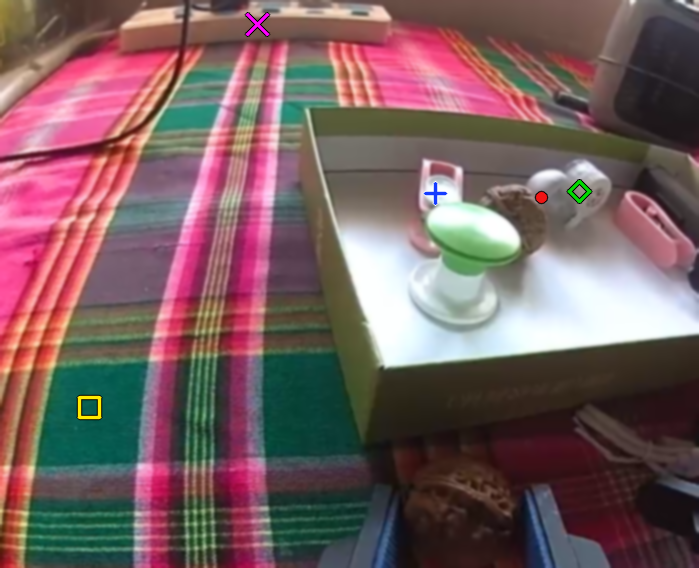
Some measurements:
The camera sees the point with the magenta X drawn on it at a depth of 16 in.
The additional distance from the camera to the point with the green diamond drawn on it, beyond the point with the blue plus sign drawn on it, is 1 in.
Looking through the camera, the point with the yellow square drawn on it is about 5 in away.
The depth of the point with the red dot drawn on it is 8 in.
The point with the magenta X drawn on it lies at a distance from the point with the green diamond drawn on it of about 13 in.
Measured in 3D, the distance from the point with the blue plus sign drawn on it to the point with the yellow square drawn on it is 6 in.
